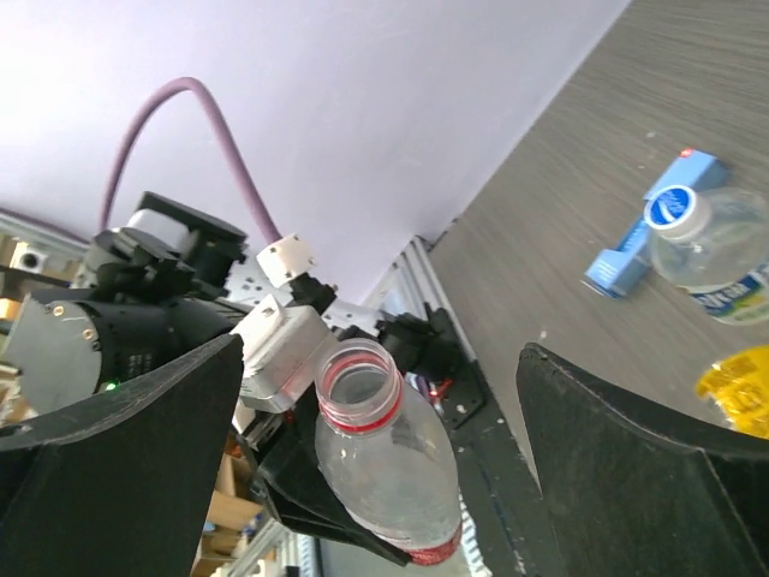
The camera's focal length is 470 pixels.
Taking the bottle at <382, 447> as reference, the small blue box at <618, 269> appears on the right side in the photo.
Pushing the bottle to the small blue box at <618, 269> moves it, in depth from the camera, farther
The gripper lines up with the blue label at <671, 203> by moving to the right.
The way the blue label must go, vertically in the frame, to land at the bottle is down.
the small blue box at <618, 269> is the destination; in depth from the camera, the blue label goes farther
